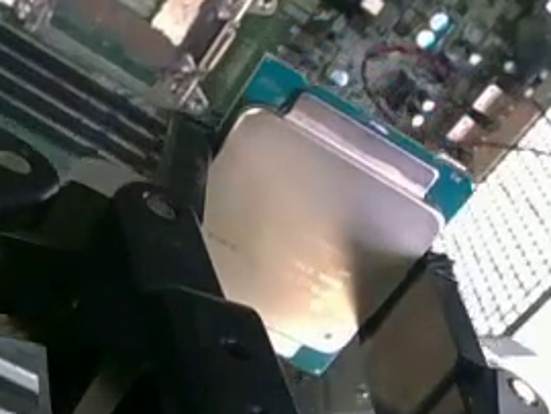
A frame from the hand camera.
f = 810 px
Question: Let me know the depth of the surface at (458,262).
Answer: Roughly 32.6 centimeters

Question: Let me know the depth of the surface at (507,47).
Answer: Roughly 36.2 centimeters

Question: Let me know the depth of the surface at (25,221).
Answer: Roughly 10.1 centimeters

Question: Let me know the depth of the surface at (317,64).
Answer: Roughly 36.5 centimeters

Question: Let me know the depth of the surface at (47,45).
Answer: Roughly 36.0 centimeters

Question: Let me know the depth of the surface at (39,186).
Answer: Roughly 10.3 centimeters

